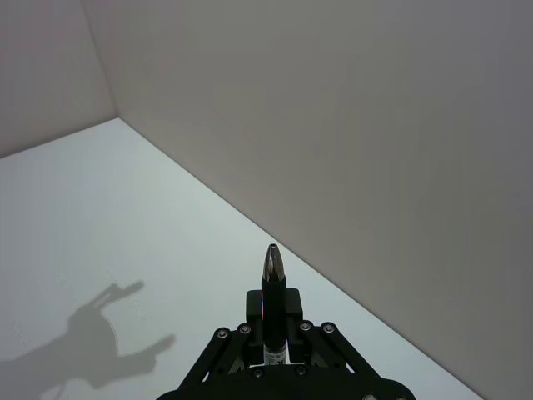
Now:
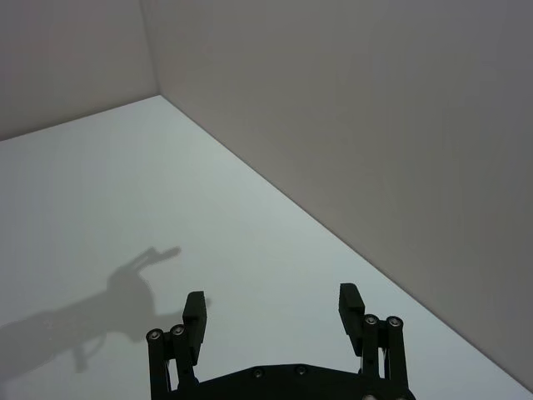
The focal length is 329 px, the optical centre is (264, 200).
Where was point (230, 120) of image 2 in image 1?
[189, 145]
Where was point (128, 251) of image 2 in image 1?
[89, 289]
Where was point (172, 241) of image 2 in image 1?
[135, 275]
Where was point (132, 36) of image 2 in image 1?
[85, 61]
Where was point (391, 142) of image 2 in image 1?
[340, 173]
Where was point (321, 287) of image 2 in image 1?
hidden
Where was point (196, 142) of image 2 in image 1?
[158, 168]
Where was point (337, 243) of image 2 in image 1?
[300, 266]
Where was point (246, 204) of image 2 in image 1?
[209, 231]
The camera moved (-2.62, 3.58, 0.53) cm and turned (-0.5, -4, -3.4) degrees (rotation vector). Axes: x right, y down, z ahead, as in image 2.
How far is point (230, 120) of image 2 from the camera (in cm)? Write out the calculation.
Match in image 1: (189, 145)
Lens distortion: small
Without the rotation = (189, 145) rotated by (0.5, 4, 3.4) degrees = (216, 139)
Parallax in y = 139 - 120 = 19 px
Pixels from centre = 139 - 200 = -61 px
Depth = (focal length * move down - pixels from centre * move ahead) / parallax = (329 * 3.58 - (-61) * 0.53) / 19 = (1177.82 - (-32.33)) / 19 = 1210.15 / 19 = 63.7 cm
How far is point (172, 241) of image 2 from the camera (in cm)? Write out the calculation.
Match in image 1: (135, 275)
Lens distortion: small
Without the rotation = (135, 275) rotated by (0.5, 4, 3.4) degrees = (157, 263)
Parallax in y = 263 - 241 = 22 px
Pixels from centre = 263 - 200 = 63 px
Depth = (focal length * move down - pixels from centre * move ahead) / parallax = (329 * 3.58 - 63 * 0.53) / 22 = (1177.82 - 33.39) / 22 = 1144.43 / 22 = 52.0 cm
